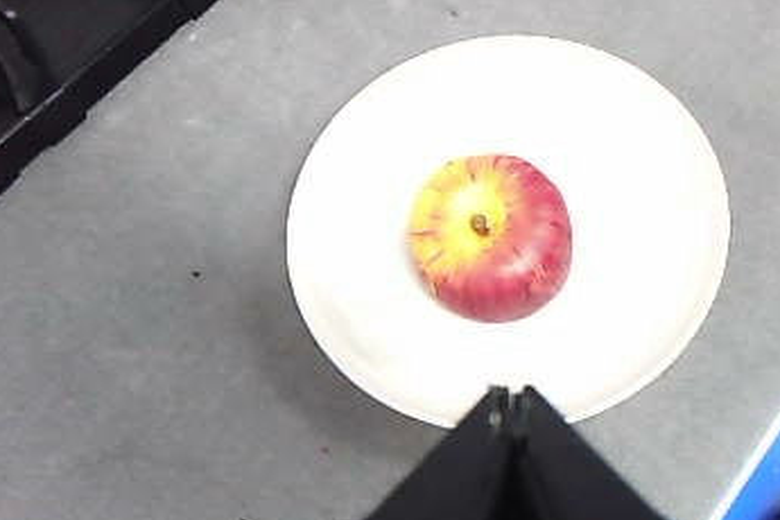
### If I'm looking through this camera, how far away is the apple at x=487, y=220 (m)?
0.440 m from the camera.

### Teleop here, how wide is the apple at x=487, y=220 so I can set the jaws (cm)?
It's about 7.2 cm across.

